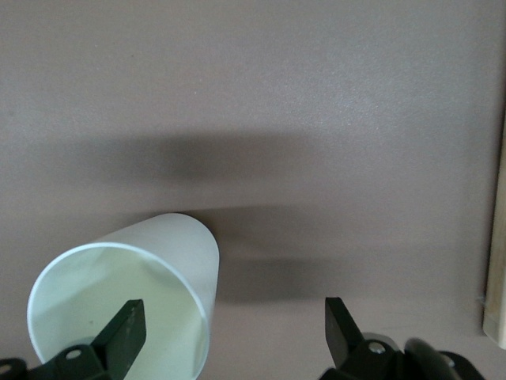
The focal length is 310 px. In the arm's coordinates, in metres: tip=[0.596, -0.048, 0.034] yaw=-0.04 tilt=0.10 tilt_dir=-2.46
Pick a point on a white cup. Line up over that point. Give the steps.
White cup: pixel (160, 260)
Spot straight below the gripper: (242, 271)
Offset right in the image ~ -0.023 m
Offset up in the image ~ 0.041 m
Image right, in the arm's axes = (cos(yaw), sin(yaw)) = (cos(-0.04), sin(-0.04)) = (0.999, -0.040)
Image up, in the arm's axes = (-sin(yaw), cos(yaw)) = (0.040, 0.999)
Move = offset right * image right + offset up * image up = -0.023 * (0.999, -0.040) + 0.041 * (0.040, 0.999) = (-0.021, 0.042) m
Target = tip + move = (0.596, -0.048) + (-0.021, 0.042) = (0.575, -0.006) m
Length of the move = sqrt((-0.021)**2 + 0.042**2) = 0.047 m
Lined up before moving (within 0.02 m)? 0.047 >= 0.02, so no
